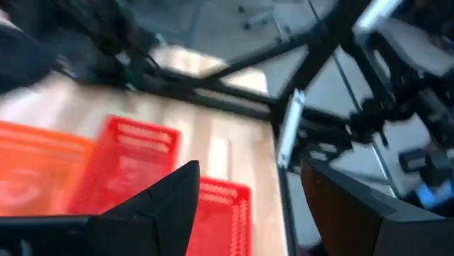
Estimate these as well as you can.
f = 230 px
Measure the gap from the fingertips to the red basket at pixel (x=135, y=156).
Options: 313 millimeters | 155 millimeters | 38 millimeters | 77 millimeters
=> 313 millimeters
